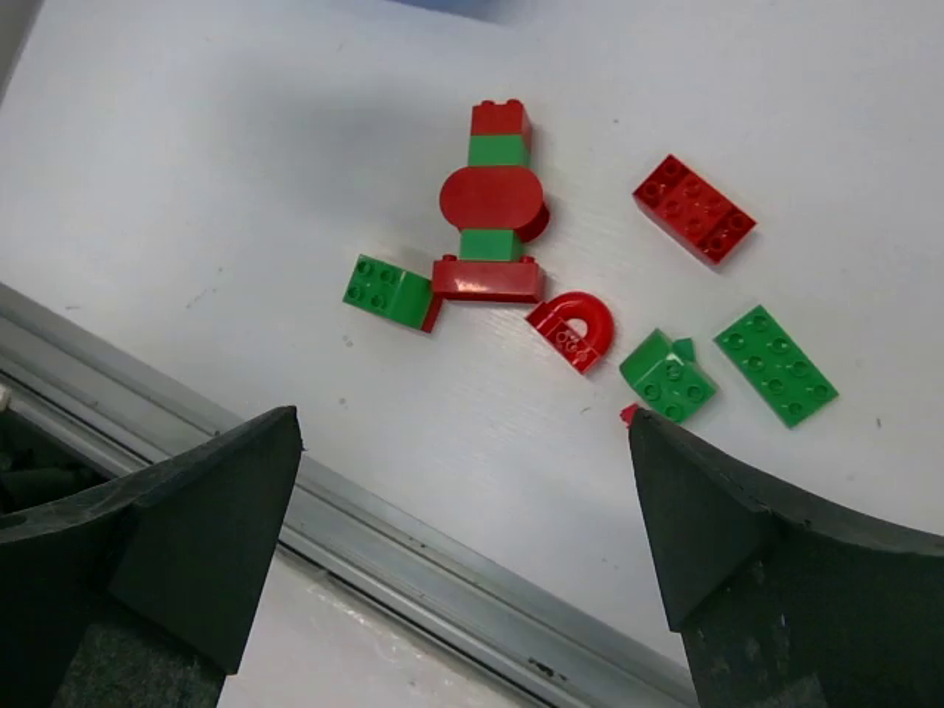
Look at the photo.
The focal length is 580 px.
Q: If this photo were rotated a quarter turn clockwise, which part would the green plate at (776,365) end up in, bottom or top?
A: bottom
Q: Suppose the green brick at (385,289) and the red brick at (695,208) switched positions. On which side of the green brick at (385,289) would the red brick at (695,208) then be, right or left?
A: left
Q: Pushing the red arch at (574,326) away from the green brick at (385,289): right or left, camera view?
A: right
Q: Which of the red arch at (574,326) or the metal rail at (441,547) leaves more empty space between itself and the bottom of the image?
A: the red arch
